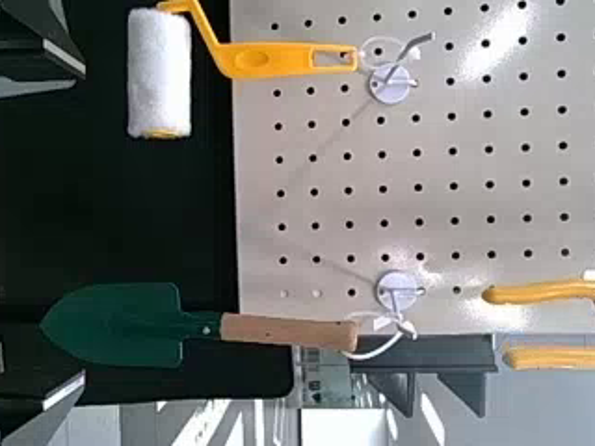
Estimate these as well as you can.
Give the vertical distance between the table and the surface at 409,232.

0.027m

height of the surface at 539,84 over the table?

0.029m

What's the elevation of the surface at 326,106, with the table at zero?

0.025m

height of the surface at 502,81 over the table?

0.028m

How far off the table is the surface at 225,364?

0.000m

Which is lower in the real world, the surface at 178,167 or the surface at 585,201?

the surface at 178,167

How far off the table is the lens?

0.370m

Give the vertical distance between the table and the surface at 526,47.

0.029m

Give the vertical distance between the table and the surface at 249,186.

0.024m

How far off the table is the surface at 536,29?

0.029m

